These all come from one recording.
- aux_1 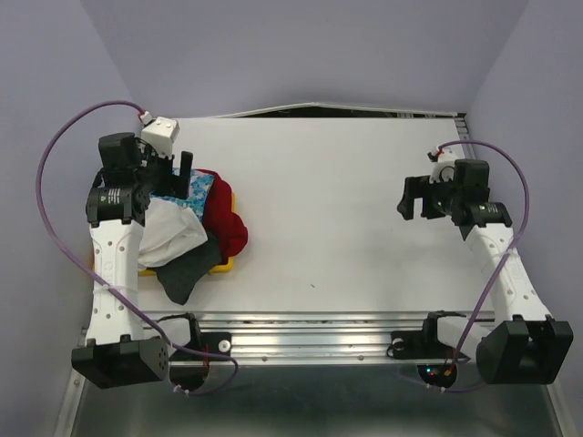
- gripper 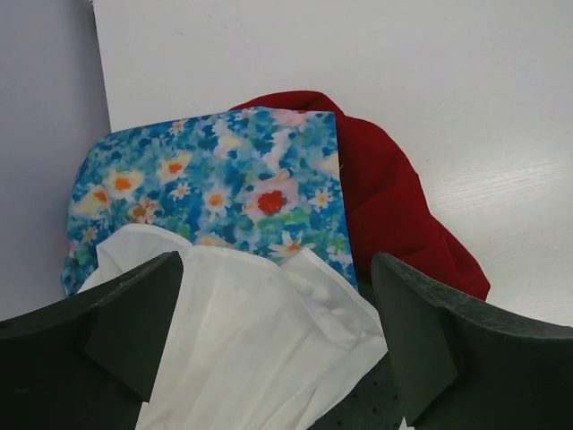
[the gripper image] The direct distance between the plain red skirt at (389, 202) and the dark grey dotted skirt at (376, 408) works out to 191 mm.
